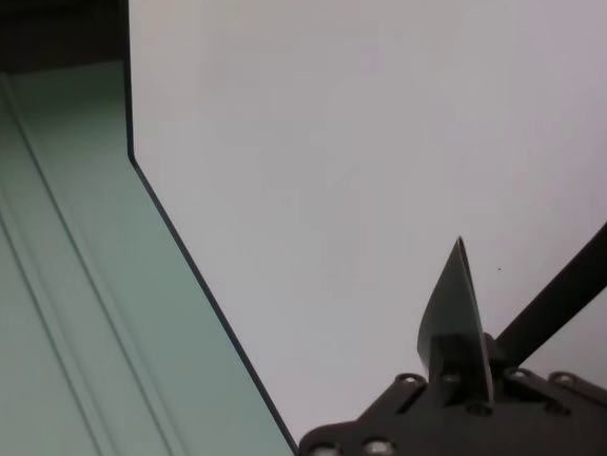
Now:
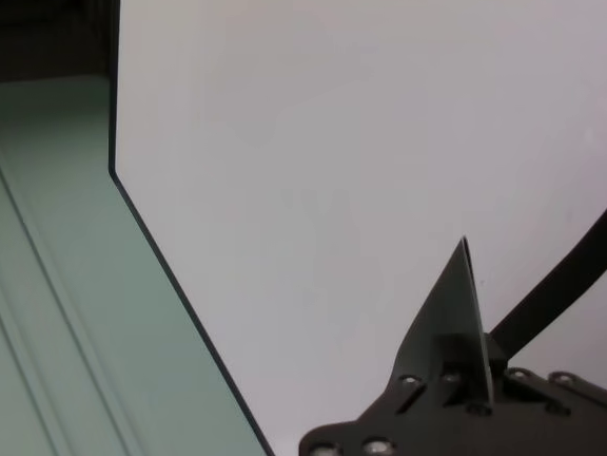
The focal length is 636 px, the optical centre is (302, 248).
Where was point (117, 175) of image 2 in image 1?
[136, 161]
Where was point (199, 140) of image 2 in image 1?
[208, 126]
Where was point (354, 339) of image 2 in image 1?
[366, 332]
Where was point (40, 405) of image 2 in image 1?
[78, 391]
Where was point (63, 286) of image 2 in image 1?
[98, 273]
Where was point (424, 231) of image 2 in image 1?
[431, 219]
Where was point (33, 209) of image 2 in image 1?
[67, 197]
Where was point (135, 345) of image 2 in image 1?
[169, 330]
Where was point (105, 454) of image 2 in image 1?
[142, 438]
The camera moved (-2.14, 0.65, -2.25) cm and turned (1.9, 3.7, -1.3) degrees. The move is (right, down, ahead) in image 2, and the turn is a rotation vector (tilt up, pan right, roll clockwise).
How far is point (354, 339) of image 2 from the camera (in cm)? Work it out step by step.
Match in image 1: (366, 332)
Lens distortion: small
Without the rotation = (366, 332) rotated by (-1.9, -3.7, 1.3) degrees = (323, 354)
Parallax in x = 323 - 354 = -31 px
Pixels from centre = 323 - 302 = 21 px
Depth = (focal length * move right - pixels from centre * move ahead) / parallax = (636 * (-2.14) - 21 * (-2.25)) / (-31) = (-1361.04 - (-47.25)) / (-31) = -1313.79 / (-31) = 42.4 cm
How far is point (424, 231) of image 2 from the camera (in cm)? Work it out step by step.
Match in image 1: (431, 219)
Lens distortion: small
Without the rotation = (431, 219) rotated by (-1.9, -3.7, 1.3) degrees = (389, 243)
Parallax in x = 389 - 424 = -35 px
Pixels from centre = 389 - 302 = 87 px
Depth = (focal length * move right - pixels from centre * move ahead) / parallax = (636 * (-2.14) - 87 * (-2.25)) / (-35) = (-1361.04 - (-195.75)) / (-35) = -1165.29 / (-35) = 33.3 cm
